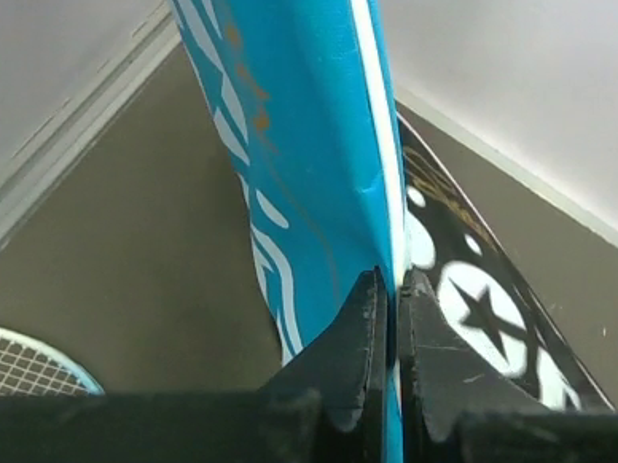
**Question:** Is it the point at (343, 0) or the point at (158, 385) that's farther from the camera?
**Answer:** The point at (158, 385).

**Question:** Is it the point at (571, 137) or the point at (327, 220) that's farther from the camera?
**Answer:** The point at (571, 137).

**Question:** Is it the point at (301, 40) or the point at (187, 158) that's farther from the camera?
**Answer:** The point at (187, 158).

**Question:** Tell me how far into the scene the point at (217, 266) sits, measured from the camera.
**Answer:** 57.8 centimetres.

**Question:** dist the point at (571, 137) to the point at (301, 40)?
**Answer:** 62.9 centimetres.

